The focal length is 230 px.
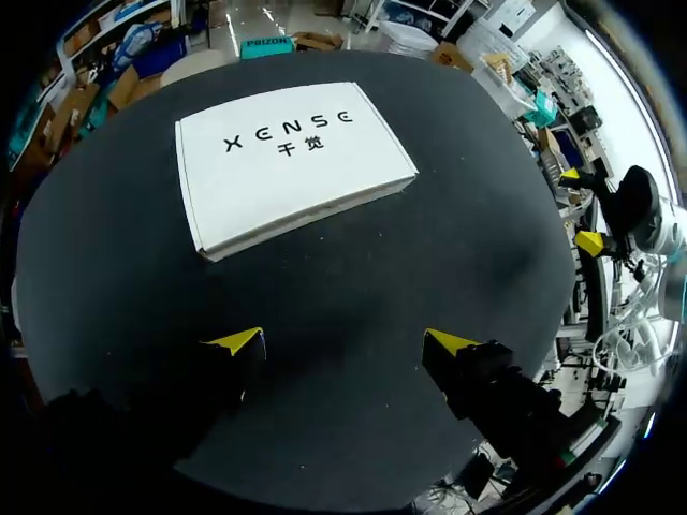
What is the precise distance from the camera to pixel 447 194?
25.6 cm

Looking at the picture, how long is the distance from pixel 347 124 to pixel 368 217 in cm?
9.1

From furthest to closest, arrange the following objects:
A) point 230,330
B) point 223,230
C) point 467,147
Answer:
point 467,147, point 230,330, point 223,230

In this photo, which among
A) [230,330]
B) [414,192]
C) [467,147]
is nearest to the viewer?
[230,330]

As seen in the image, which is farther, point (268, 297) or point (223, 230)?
point (268, 297)

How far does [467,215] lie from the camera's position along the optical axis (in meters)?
0.26

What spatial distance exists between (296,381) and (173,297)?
0.13m

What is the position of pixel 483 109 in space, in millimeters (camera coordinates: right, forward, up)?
(316, 371, 327)

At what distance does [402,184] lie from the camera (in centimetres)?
20.3

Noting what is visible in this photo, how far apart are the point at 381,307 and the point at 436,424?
0.526 feet

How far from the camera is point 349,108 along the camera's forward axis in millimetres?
189

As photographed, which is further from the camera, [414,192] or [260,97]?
[414,192]

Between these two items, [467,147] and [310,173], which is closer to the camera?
[310,173]

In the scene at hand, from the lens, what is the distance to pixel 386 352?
0.630ft

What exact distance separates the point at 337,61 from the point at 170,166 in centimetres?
29.7

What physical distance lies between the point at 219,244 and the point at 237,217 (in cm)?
2.2

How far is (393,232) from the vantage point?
0.725 ft

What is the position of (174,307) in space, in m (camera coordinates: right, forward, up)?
(-0.145, 0.148, -0.047)

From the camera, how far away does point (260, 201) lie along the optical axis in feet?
0.49

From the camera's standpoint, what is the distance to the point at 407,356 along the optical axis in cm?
19.7

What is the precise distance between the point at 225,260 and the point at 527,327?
1.369ft

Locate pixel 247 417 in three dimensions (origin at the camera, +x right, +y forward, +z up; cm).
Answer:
(-8.4, 14.3, -14.3)

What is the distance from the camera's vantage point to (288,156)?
161 millimetres
